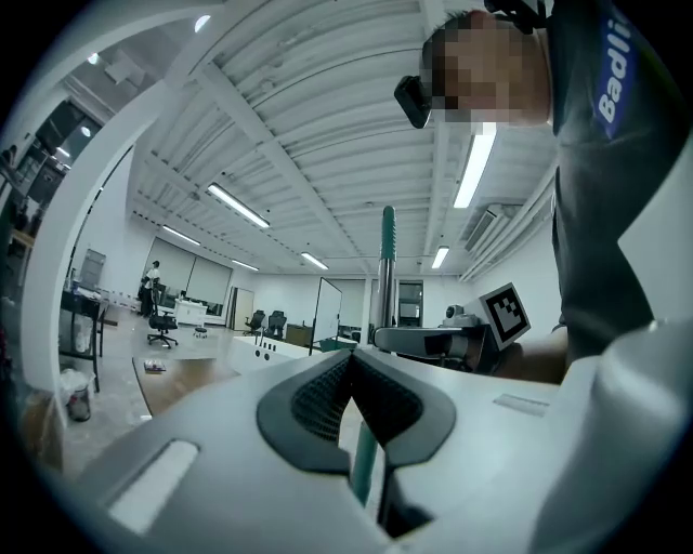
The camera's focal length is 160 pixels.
Estimate depth: the point at (311,124). Report lengths in m. Tell me briefly.
The camera is separated from the point at (311,124) by 1.27 m.
distance camera the point at (433,255)
Report lengths in m. Tell me briefly.
The point at (433,255) lies at roughly 3.41 m from the camera.
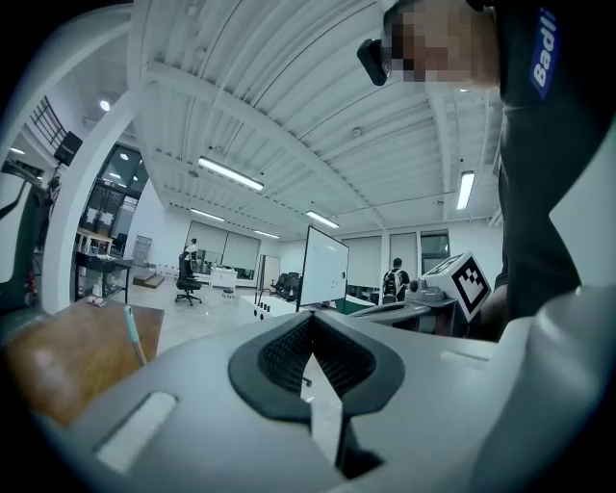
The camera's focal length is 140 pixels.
Estimate depth: the point at (233,155). Report lengths in m. Tell me briefly.
The camera is separated from the point at (233,155) by 2.10 m.
distance camera the point at (425,242)
Report lengths in m. Tell me briefly.
The point at (425,242) lies at roughly 3.32 m from the camera.
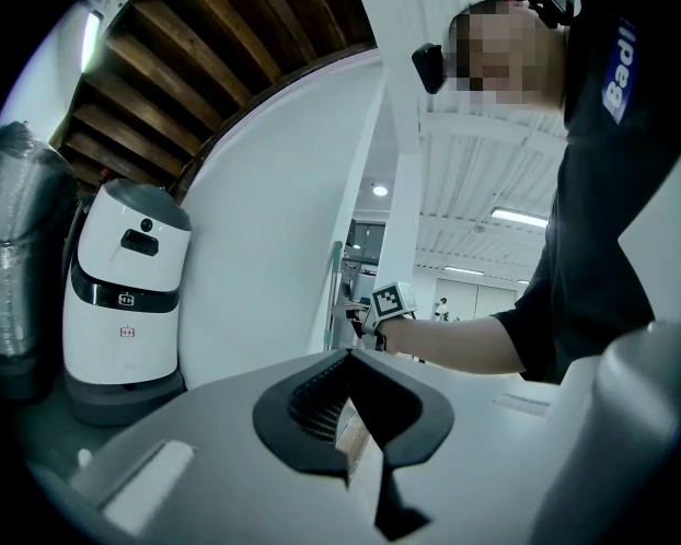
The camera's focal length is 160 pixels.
Estimate depth: the point at (392,325). Report lengths in m. Tell me briefly.
The camera is separated from the point at (392,325) by 0.32 m.
distance camera the point at (229,153)
Report lengths in m. Tell me briefly.
The point at (229,153) lies at roughly 0.99 m from the camera.
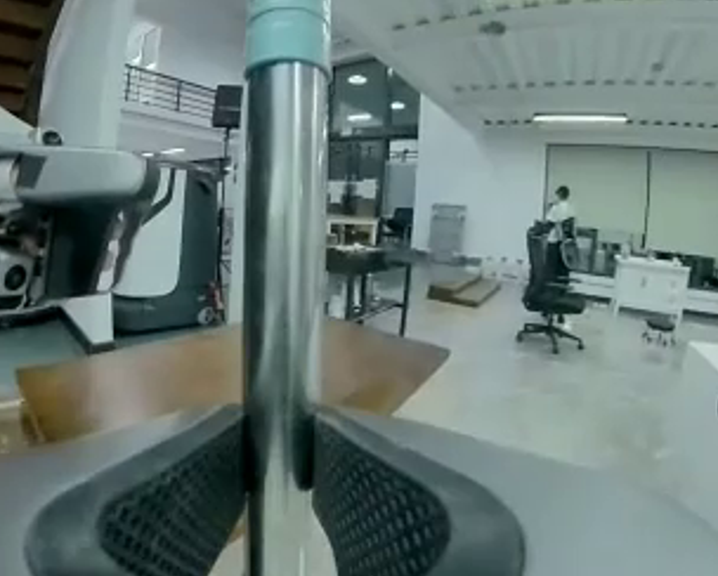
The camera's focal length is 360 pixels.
Estimate depth: the point at (442,402). Report lengths in m. Tell me briefly.
The camera is separated from the point at (442,402) by 2.36 m.
distance camera the point at (230,93)
Report lengths in m. Tell me briefly.
The point at (230,93) lies at roughly 2.40 m from the camera.
